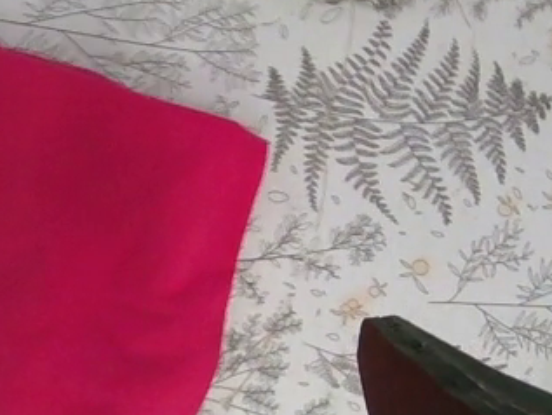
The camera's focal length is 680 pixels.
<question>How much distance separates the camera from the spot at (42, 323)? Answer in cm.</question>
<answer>roughly 27.6 centimetres</answer>
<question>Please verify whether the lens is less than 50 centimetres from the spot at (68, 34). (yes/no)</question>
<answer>yes</answer>
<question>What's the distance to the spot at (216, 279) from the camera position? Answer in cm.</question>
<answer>roughly 30.4 centimetres</answer>
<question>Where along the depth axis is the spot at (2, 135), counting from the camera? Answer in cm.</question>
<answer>roughly 27.1 centimetres</answer>
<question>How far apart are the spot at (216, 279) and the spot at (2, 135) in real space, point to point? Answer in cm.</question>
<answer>roughly 11.2 centimetres</answer>
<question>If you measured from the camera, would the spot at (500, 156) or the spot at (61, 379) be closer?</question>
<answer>the spot at (61, 379)</answer>
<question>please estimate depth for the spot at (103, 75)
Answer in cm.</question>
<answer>roughly 30.2 centimetres</answer>
